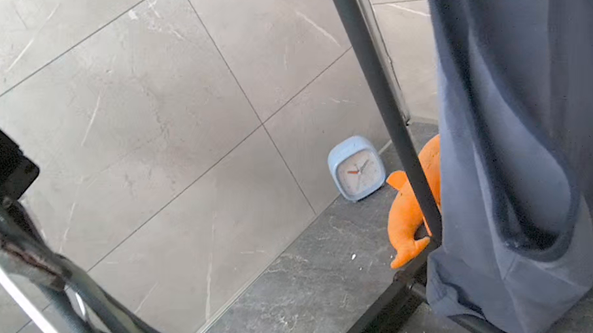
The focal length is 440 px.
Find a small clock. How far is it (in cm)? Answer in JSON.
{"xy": [355, 165], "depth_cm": 78.8}
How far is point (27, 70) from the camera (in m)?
0.589
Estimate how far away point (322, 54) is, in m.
0.852
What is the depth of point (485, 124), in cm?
23.3
